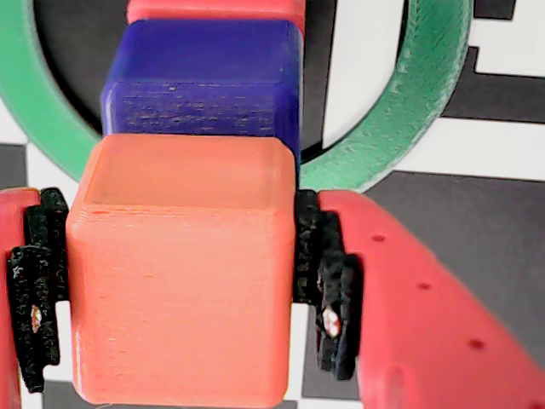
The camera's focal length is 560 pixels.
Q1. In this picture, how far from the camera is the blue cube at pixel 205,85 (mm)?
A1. Maybe 135 millimetres.

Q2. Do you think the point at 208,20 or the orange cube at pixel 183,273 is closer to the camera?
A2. It's the orange cube at pixel 183,273.

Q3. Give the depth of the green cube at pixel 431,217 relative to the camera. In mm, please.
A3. I'd need a view that shows the green cube, and this one doesn't.

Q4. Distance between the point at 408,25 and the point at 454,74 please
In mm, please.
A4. roughly 24 millimetres

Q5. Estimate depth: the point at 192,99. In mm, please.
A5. About 136 millimetres from the camera.

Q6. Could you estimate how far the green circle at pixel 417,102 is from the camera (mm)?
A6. I'd estimate 198 millimetres.

